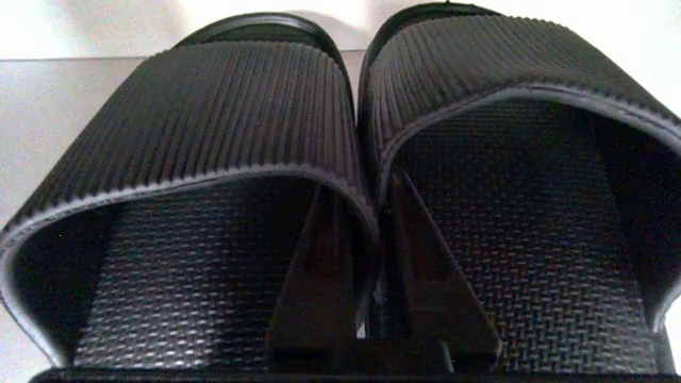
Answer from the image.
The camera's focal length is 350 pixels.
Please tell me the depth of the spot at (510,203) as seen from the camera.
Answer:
19.1 centimetres
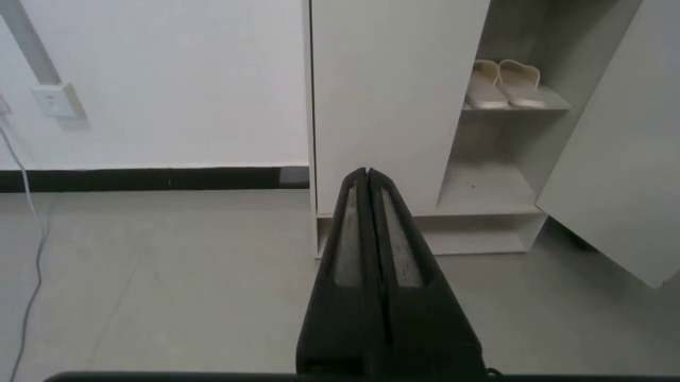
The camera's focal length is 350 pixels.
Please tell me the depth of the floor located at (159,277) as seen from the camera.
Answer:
63.9 centimetres
